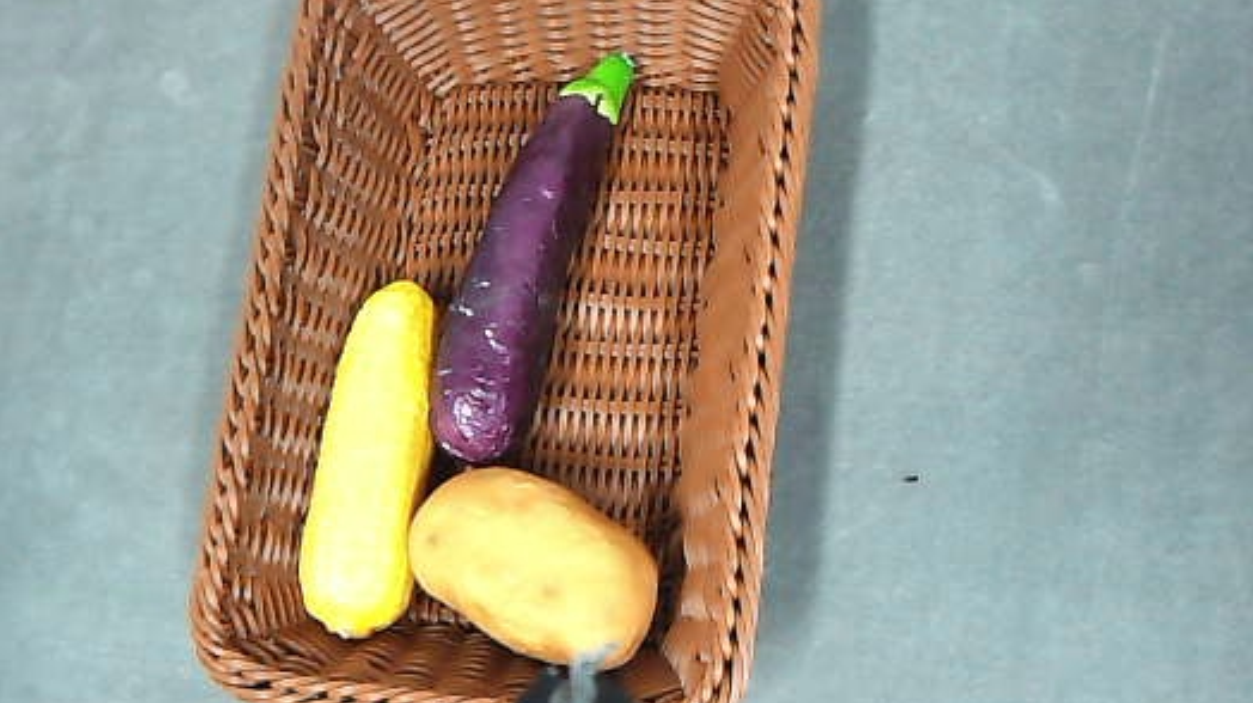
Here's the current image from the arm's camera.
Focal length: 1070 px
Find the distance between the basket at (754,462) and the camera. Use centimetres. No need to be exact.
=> 35 centimetres.
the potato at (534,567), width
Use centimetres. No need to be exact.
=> 6 centimetres.
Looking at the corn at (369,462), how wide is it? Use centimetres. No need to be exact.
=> 4 centimetres.
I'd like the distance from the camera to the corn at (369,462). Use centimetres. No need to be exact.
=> 38 centimetres.
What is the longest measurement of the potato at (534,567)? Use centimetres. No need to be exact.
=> 9 centimetres.
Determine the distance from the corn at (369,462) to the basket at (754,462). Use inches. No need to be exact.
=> 5 inches.
